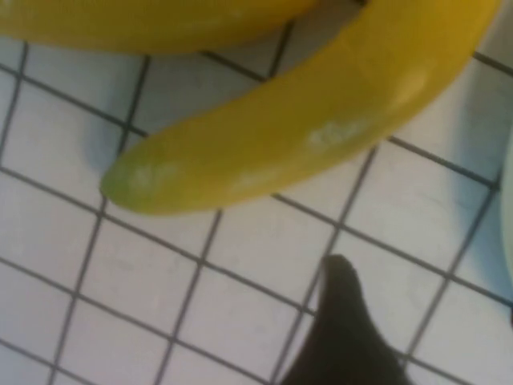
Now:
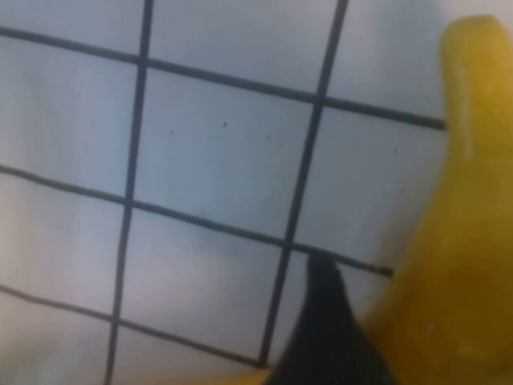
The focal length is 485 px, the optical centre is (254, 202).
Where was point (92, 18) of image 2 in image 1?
out of view
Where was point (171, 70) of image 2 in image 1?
out of view
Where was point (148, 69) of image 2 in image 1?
out of view
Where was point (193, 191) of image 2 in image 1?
out of view
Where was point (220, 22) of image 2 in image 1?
out of view
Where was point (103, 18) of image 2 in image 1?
out of view
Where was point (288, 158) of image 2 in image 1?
out of view
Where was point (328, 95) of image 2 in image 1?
out of view
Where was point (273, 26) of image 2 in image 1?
out of view
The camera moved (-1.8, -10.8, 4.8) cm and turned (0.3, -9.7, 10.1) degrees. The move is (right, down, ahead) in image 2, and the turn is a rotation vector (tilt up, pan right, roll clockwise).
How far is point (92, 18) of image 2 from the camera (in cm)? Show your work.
Same point in image 1: out of view, so can't triangulate
Depth by eye ≈ 16.3 cm
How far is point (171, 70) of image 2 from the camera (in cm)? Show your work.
Same point in image 1: out of view, so can't triangulate
Depth by eye ≈ 16.0 cm
